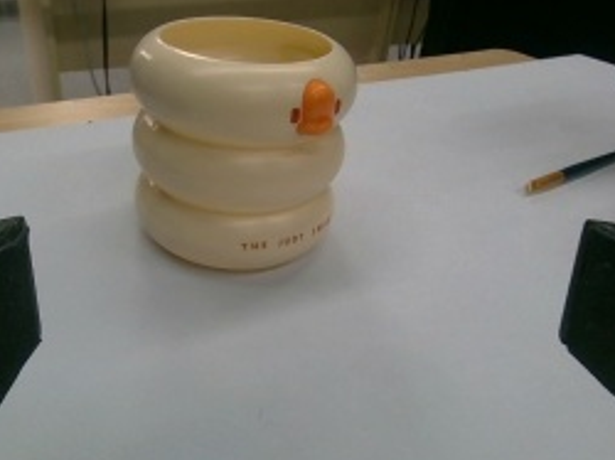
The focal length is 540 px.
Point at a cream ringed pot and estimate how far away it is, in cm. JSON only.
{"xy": [222, 178], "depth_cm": 22.9}
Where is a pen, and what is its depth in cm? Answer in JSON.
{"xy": [571, 173], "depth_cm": 36.6}
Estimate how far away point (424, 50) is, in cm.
165.9
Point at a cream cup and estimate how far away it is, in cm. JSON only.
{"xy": [242, 79], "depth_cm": 20.8}
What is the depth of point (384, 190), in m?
0.34
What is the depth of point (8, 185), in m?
0.32
